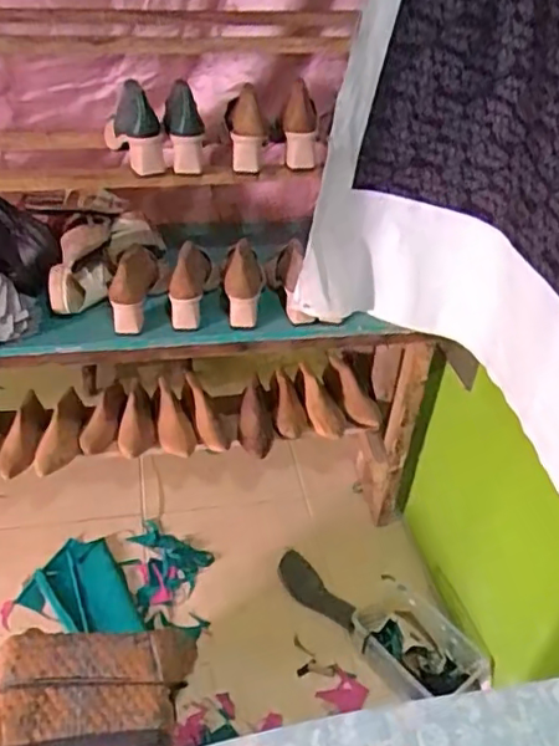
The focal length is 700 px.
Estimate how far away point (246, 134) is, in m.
1.159
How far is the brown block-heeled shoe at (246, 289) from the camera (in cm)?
126.5
